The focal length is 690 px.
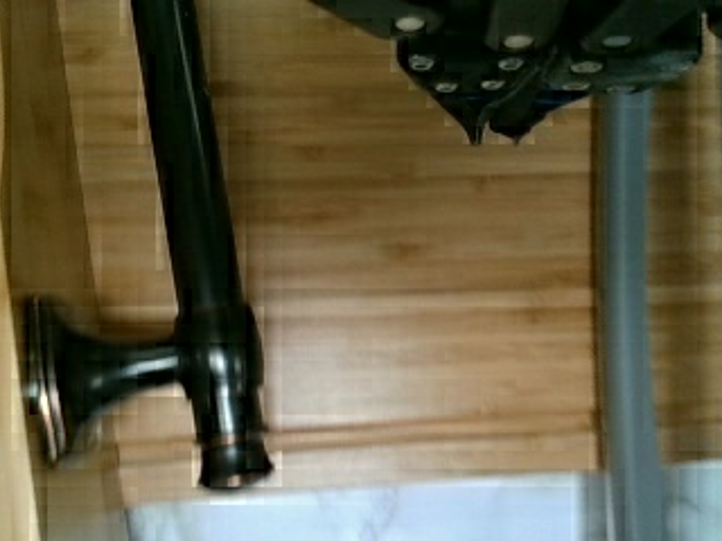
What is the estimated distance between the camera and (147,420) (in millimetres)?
284

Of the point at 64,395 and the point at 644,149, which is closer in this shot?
the point at 64,395

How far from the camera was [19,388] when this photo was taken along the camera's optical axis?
0.193 metres

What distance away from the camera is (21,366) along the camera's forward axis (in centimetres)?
19.5

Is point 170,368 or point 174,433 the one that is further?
point 174,433

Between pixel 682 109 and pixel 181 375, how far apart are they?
0.252m

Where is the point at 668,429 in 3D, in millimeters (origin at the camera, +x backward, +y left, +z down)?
(-300, -132, 68)

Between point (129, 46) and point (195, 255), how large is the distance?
0.413ft

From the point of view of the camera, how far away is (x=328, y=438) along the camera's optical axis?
289 millimetres

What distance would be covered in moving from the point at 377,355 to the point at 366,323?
14mm

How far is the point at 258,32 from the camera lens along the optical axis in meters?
0.308

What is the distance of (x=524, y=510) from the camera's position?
302 millimetres

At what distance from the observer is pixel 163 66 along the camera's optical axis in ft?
0.785

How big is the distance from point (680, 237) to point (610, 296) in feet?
0.161

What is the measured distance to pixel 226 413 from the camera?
0.737 feet

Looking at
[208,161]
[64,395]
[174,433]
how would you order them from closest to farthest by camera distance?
[64,395] → [208,161] → [174,433]

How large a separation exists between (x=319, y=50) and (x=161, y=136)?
0.333 ft

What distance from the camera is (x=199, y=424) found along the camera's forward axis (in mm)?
227

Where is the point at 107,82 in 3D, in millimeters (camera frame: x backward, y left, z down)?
(-300, 110, -82)

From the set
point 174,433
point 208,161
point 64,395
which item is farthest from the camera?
point 174,433

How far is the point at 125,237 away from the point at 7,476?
0.408ft

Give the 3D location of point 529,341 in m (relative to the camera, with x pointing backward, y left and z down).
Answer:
(-0.300, -0.072, 0.031)

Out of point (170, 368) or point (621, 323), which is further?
point (621, 323)
